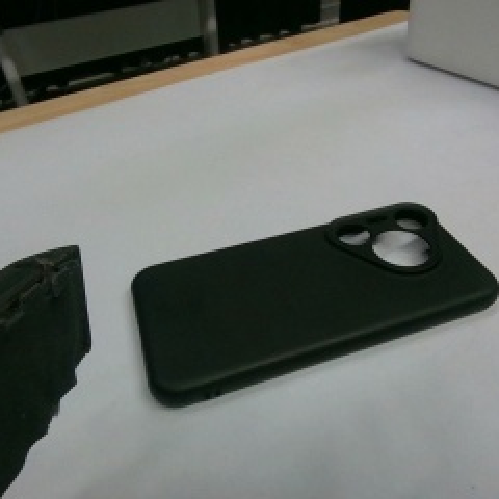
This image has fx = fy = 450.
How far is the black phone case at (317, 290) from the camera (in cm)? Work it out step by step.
Physical span ≈ 15.9 cm
Edges: (143, 343), (461, 247)
Apparent span = sqrt((461 - 143)^2 + (343 - 247)^2) = 332 px
Distance from the camera = focal length * physical span / apparent span = 450 * 15.9 / 332 = 21.6 cm
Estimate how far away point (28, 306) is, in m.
0.073
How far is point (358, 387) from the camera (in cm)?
17.8
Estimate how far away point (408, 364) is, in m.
0.186
